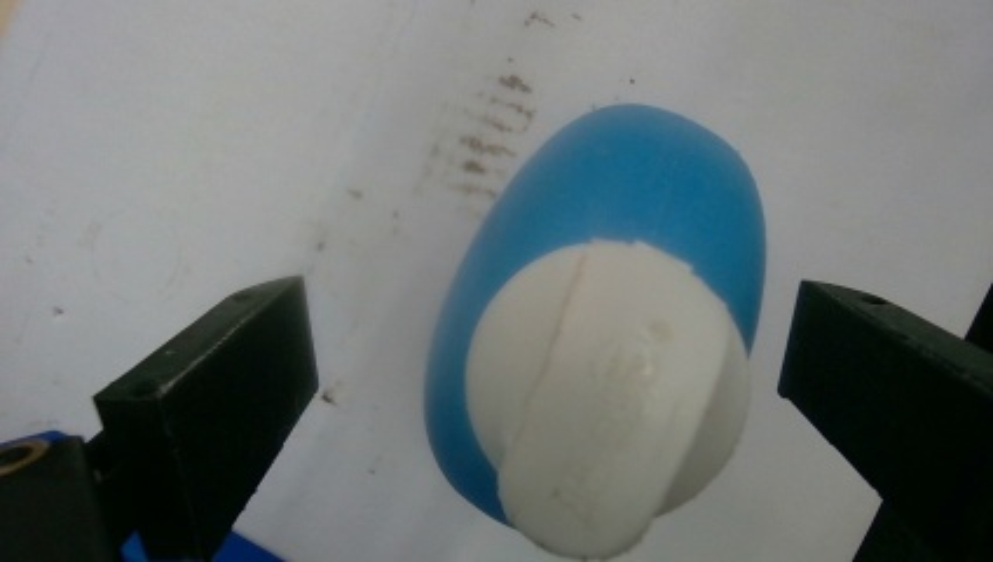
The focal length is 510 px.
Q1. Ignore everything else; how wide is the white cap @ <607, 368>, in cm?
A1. I'd put it at 3.2 centimetres.

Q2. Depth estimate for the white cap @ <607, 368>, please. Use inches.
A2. Somewhere near 2.0 inches.

